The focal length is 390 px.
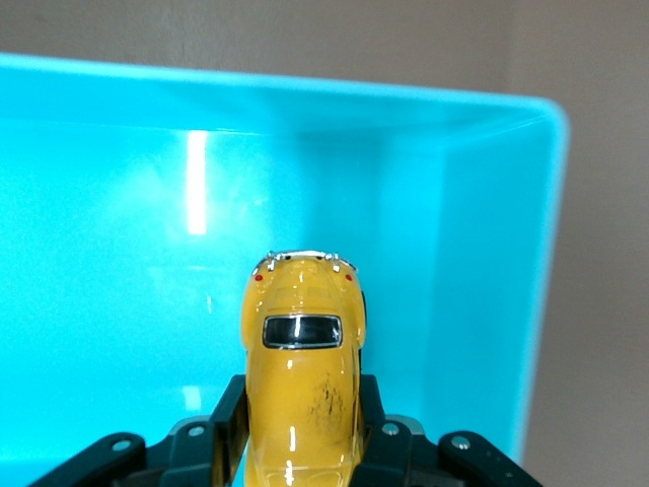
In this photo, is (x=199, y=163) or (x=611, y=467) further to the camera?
(x=611, y=467)

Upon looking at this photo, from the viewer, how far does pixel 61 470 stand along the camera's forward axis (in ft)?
0.32

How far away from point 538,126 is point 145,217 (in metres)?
0.22

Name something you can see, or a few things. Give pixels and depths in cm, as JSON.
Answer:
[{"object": "car", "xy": [301, 355], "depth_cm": 12.9}]

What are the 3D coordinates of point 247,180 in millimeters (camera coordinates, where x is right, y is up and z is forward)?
(-50, 42, 245)

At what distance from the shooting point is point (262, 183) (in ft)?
0.81

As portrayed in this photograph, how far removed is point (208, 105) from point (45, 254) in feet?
0.50

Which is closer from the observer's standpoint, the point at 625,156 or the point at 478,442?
the point at 478,442

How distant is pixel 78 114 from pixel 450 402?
0.28 metres

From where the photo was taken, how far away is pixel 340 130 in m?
0.23

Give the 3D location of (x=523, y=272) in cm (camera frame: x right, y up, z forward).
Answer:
(9.4, -1.2, 18.6)

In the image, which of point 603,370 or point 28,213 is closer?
point 28,213

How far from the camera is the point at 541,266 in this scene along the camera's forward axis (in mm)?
178

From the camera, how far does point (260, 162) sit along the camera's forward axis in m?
0.24

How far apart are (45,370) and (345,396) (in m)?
0.23

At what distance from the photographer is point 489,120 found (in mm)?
183

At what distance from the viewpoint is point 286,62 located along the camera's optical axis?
0.788 ft

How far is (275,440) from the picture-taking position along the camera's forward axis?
126 mm
